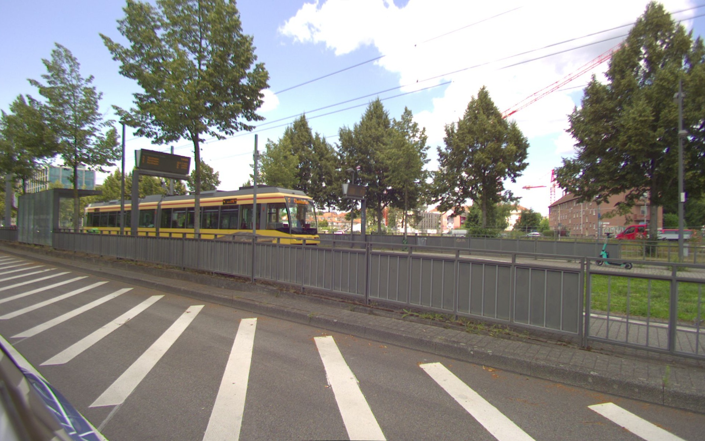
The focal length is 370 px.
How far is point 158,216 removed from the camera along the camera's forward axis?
80.1 feet

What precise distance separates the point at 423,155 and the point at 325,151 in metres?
23.5

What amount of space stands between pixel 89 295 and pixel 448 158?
25.2 meters

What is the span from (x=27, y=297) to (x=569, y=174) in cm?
2754

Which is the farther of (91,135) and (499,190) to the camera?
(499,190)

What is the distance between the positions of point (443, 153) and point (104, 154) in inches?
847

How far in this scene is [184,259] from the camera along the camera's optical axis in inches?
358

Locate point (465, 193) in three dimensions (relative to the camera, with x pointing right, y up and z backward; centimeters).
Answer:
(943, 201, -2907)

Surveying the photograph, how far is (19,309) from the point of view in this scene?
661 cm

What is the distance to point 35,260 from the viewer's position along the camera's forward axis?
1537 centimetres

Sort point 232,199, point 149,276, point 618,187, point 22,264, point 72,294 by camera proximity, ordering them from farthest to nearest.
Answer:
point 618,187 → point 232,199 → point 22,264 → point 149,276 → point 72,294

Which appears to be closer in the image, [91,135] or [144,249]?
[144,249]

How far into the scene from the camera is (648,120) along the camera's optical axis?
61.4ft

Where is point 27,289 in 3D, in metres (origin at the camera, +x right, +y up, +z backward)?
(-7.76, -1.65, -8.90)

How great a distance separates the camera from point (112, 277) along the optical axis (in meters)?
10.2

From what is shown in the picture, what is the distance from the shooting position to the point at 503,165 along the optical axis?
2542 cm

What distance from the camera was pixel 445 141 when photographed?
28356mm

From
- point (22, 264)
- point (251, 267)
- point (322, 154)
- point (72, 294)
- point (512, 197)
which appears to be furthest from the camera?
point (322, 154)

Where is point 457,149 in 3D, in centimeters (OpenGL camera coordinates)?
(806, 497, -2668)

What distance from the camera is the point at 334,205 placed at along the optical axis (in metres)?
38.3

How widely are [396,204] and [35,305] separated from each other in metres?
30.9

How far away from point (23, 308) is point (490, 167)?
26503 mm
